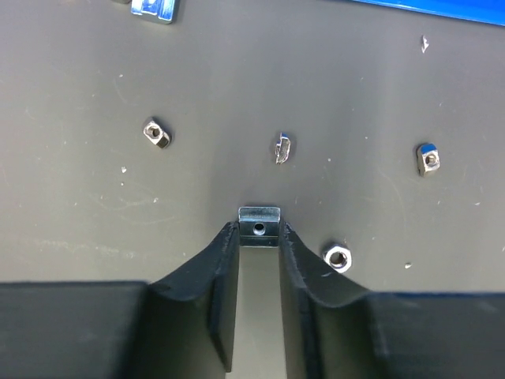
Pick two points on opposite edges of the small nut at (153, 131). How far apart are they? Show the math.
Actual size ≈ 1.6 cm
Edges: (144, 122), (167, 145)
Size in the image = √((167 - 144)² + (145 - 122)²) = 33 px
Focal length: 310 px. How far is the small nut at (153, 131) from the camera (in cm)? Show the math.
Distance from the camera = focal length · actual size / size in the image = 310 · 1.6 / 33 = 15.0 cm
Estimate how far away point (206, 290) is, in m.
0.070
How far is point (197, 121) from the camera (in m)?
0.148
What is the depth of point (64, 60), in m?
0.146
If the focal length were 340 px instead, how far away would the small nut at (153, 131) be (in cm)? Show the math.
Distance from the camera = focal length · actual size / size in the image = 340 · 1.6 / 33 = 16.5 cm
